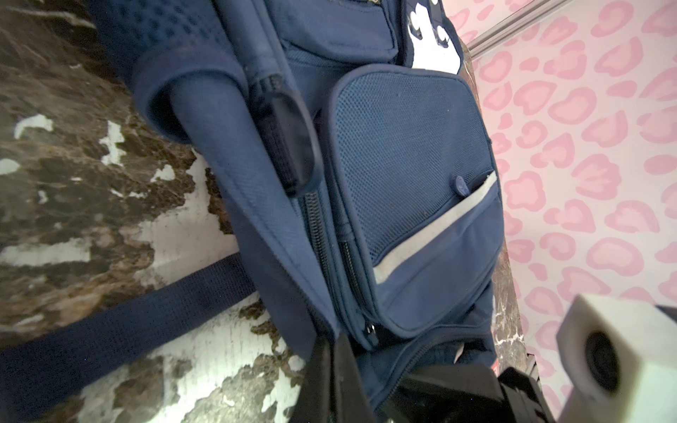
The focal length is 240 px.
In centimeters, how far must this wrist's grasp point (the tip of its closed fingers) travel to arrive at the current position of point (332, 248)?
4.1

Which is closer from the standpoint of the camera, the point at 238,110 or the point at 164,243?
the point at 238,110

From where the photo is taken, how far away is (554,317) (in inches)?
20.83

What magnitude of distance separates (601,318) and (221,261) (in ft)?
0.555

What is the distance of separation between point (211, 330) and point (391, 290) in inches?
3.96

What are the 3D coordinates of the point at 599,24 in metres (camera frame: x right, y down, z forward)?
(0.556, -0.360, 0.488)

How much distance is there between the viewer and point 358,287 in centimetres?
12.3

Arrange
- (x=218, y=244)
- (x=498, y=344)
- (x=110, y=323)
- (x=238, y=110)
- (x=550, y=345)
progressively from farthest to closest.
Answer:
(x=550, y=345) > (x=498, y=344) > (x=218, y=244) > (x=110, y=323) > (x=238, y=110)

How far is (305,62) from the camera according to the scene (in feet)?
0.416

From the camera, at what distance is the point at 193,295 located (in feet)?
0.403

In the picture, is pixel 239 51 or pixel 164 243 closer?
pixel 239 51

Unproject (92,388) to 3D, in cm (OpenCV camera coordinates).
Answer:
(-9.7, 6.8, 9.7)

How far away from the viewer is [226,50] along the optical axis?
3.04 inches

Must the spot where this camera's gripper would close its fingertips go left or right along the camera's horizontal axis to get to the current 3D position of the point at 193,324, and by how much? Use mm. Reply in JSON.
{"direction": "left", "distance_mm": 69}

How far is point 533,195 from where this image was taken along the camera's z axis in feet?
1.840

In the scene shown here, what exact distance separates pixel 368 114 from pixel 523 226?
24.81 inches

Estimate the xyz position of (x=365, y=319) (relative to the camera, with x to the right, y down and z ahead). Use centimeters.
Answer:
(1.9, 5.6, 13.1)

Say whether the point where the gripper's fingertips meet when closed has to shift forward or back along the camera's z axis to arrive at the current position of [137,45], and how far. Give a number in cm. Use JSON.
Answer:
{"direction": "back", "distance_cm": 2.5}

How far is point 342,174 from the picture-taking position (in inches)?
4.59

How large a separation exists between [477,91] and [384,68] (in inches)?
26.11

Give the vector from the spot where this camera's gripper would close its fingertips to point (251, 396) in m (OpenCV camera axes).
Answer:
(-0.044, 0.048, 0.041)

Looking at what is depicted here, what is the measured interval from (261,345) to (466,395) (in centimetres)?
11.7

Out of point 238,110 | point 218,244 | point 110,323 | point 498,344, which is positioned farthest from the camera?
point 498,344

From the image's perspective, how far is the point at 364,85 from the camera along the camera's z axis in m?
0.135

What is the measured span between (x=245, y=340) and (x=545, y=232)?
26.81 inches

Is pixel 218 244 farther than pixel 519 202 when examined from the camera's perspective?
No

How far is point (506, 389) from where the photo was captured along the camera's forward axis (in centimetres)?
12.6
